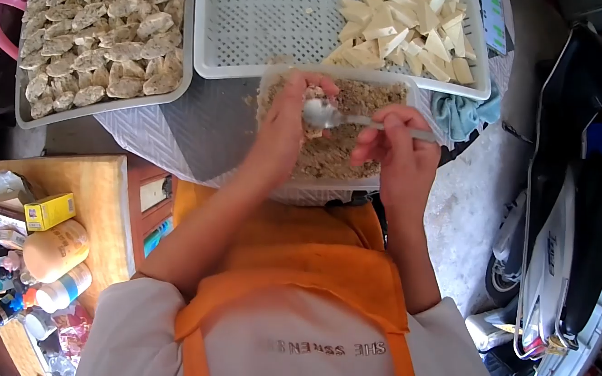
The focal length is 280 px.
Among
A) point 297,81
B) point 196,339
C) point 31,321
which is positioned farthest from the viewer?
point 31,321

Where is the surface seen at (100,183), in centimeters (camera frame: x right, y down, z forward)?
(-42.4, -1.4, 48.5)

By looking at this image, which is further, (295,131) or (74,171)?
(74,171)

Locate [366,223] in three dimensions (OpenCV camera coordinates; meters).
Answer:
(0.106, 0.056, 0.440)

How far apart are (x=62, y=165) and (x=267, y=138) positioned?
574 mm

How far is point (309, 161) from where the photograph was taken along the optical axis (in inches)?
13.68

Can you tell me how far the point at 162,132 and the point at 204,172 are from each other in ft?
0.287

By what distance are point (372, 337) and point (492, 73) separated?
0.523 m

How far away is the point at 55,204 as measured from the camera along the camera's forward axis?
39.3 centimetres

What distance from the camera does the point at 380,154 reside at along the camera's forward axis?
0.297 metres

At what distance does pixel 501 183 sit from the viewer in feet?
4.106

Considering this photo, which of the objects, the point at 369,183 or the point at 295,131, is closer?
the point at 295,131

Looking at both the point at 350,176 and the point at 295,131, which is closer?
the point at 295,131

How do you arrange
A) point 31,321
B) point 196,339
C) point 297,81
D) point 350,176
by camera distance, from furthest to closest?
point 31,321, point 350,176, point 297,81, point 196,339

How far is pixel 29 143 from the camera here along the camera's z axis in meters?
0.867

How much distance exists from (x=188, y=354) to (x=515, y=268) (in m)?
1.287

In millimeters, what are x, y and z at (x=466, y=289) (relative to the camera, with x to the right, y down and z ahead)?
(972, 556, 1321)

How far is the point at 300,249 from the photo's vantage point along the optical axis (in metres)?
0.323

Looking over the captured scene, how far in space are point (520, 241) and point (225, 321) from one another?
4.156 ft

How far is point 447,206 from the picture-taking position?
118.3cm

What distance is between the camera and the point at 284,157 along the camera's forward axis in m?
0.245

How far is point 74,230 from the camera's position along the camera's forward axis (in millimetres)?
455

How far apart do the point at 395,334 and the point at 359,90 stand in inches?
11.52
